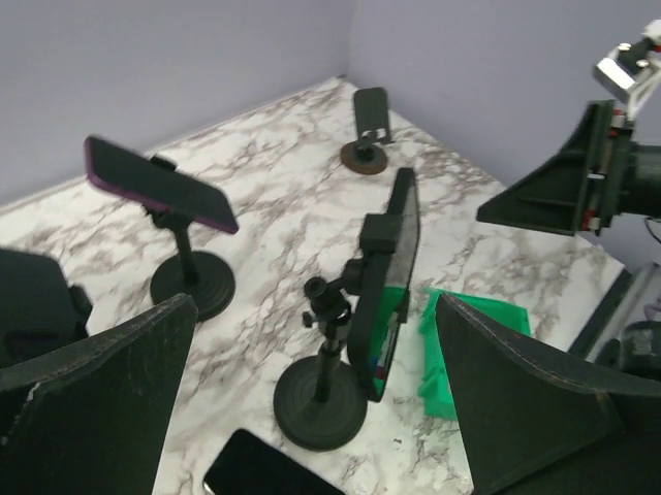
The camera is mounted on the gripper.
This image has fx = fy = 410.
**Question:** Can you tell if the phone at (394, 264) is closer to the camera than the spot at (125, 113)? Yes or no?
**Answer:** yes

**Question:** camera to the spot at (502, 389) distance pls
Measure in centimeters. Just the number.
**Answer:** 9.2

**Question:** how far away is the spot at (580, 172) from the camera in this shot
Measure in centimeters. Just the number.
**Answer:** 30.7

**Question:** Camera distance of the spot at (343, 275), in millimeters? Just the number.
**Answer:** 282

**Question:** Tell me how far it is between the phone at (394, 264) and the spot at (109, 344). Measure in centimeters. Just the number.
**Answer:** 16.8

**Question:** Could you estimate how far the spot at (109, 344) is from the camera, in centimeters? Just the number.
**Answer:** 9.5

